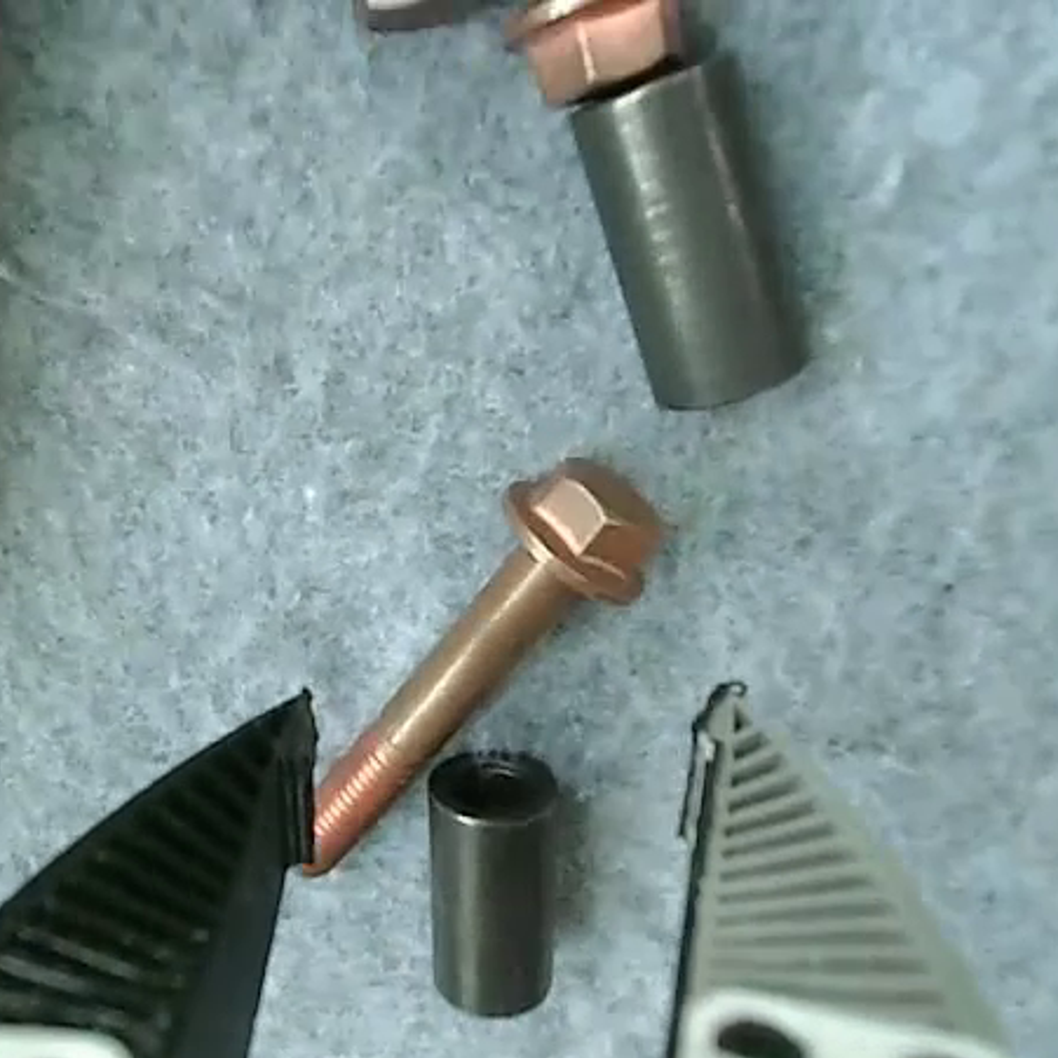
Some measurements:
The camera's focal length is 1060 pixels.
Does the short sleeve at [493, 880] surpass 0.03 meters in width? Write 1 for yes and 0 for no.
0
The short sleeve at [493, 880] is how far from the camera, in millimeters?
143
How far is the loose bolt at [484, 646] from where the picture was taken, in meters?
0.138
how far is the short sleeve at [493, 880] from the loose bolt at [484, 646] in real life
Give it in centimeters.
3.3
